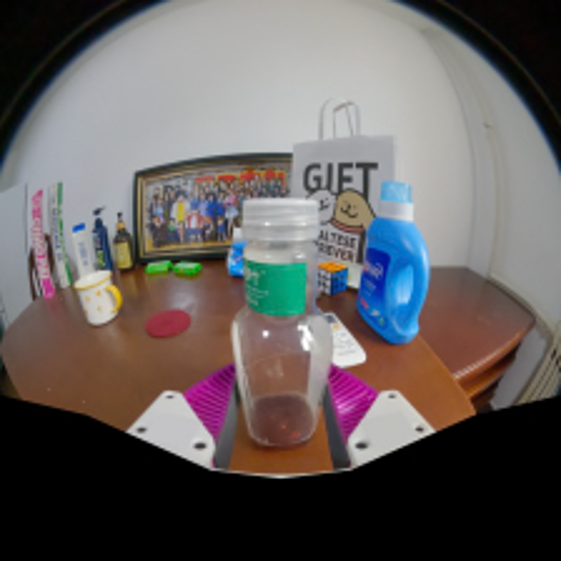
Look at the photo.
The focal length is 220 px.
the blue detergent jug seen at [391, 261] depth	281 mm
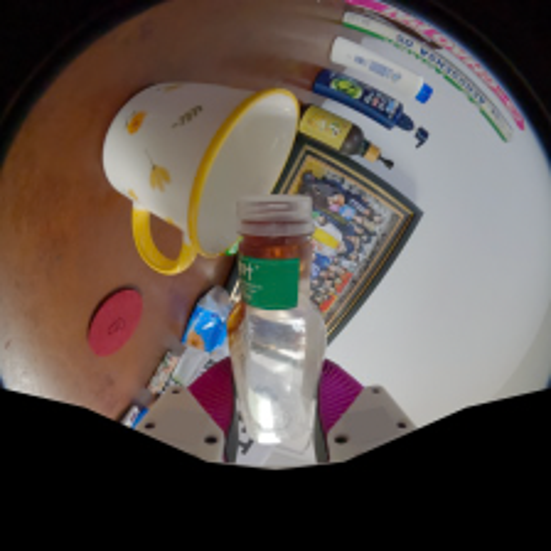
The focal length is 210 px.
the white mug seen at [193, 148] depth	63 mm
